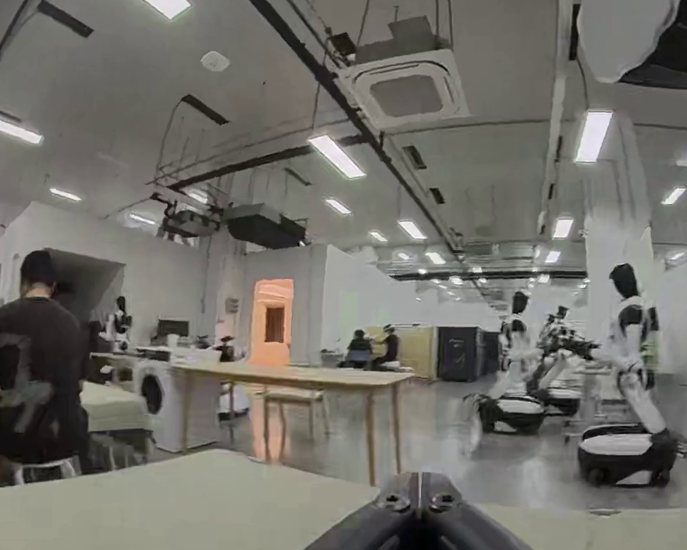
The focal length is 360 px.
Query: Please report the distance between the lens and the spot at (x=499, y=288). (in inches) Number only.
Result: 319.3
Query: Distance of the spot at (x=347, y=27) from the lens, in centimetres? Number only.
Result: 441.6
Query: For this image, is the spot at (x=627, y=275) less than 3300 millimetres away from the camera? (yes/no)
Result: Yes
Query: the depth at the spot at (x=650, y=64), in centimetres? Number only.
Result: 60.9
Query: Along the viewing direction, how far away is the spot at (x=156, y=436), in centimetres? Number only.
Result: 262.4
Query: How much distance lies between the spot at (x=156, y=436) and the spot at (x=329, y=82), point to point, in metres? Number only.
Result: 3.713
